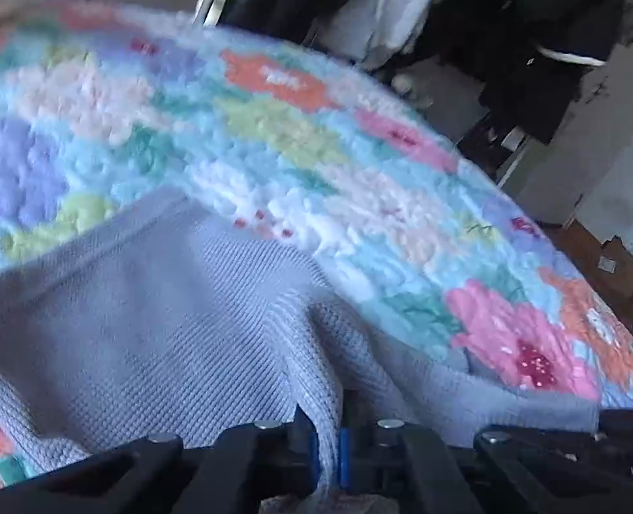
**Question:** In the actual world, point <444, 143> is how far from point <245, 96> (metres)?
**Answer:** ~0.323m

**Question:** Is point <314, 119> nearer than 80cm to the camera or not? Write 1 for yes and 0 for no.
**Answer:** 1

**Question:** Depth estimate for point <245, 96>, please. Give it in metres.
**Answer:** ~0.506m

